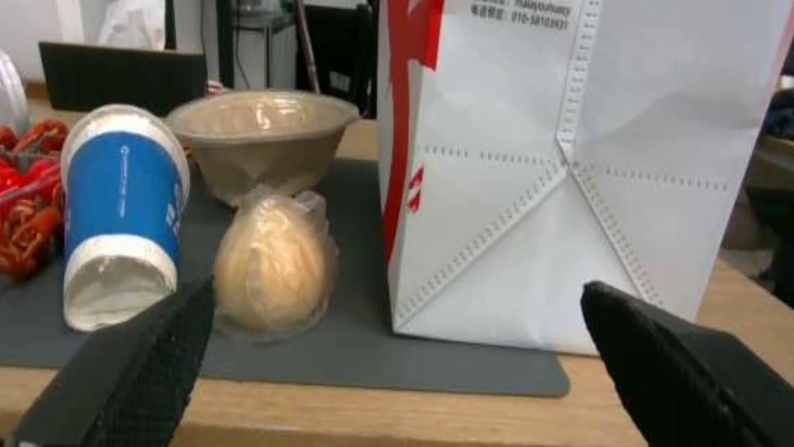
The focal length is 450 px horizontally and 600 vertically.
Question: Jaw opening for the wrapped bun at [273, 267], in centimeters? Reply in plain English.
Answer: Side to side, the width of the wrapped bun at [273, 267] is about 8.4 centimeters.

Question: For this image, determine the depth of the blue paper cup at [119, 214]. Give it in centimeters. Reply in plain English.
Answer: The depth of the blue paper cup at [119, 214] is 29.1 centimeters.

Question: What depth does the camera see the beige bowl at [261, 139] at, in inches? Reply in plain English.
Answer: The beige bowl at [261, 139] has a depth from the camera of 16.1 inches.

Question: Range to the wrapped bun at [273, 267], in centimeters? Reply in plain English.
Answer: The camera sees the wrapped bun at [273, 267] at a depth of 28.3 centimeters.

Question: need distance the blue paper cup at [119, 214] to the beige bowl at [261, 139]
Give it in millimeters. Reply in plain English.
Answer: The vector from the blue paper cup at [119, 214] to the beige bowl at [261, 139] has a length of 149 millimeters.

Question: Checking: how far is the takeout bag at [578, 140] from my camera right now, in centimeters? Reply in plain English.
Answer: The camera sees the takeout bag at [578, 140] at a depth of 26.1 centimeters.

